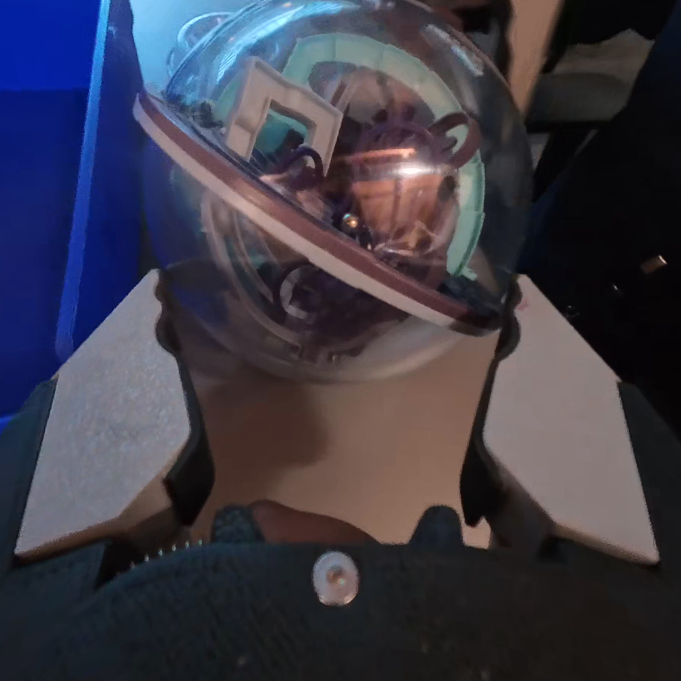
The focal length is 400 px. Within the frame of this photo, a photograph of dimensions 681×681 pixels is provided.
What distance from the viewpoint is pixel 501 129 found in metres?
0.114

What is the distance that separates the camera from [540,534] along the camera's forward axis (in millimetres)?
64

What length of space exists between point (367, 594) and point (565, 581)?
0.026 meters

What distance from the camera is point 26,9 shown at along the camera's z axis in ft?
0.778

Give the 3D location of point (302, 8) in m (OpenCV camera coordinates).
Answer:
(-0.012, -0.103, 0.112)

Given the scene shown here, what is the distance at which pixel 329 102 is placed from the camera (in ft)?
0.335

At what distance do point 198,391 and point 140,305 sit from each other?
118mm

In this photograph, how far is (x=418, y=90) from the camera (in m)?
0.106

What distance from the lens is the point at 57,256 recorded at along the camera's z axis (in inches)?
9.12

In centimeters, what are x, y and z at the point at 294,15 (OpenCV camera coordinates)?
(-1.4, -9.9, 11.0)

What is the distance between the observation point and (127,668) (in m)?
0.047

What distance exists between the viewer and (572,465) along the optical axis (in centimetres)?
7.0

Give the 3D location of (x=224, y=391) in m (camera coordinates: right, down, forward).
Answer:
(-0.062, 0.025, 0.217)

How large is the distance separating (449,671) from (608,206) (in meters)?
0.358

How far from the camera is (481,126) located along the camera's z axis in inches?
4.35

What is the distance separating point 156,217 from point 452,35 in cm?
10.8
